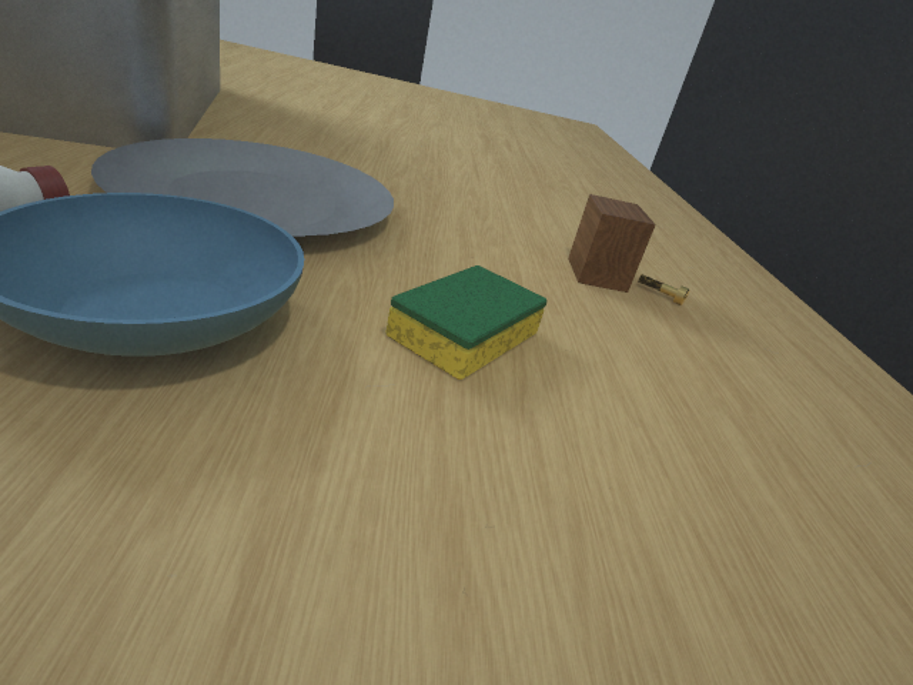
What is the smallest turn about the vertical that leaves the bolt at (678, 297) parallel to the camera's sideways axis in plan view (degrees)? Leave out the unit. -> 36
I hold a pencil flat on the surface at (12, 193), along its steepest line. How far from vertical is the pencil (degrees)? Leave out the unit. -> 23
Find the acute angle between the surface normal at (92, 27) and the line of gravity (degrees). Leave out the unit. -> 90
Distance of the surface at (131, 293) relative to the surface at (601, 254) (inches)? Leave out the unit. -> 13.0
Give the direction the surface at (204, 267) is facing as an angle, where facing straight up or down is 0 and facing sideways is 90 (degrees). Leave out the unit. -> 33
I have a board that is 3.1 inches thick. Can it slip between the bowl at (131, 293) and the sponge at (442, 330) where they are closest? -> No
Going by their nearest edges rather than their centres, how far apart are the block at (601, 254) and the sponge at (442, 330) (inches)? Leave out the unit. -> 4.3
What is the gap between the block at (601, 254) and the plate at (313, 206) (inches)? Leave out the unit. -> 6.3
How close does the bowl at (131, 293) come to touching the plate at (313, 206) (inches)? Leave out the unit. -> 0.5
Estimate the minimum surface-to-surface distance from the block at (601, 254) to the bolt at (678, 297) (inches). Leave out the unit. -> 0.5
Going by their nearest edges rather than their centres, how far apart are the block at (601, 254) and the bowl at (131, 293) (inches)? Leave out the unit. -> 9.2
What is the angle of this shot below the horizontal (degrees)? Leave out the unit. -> 31
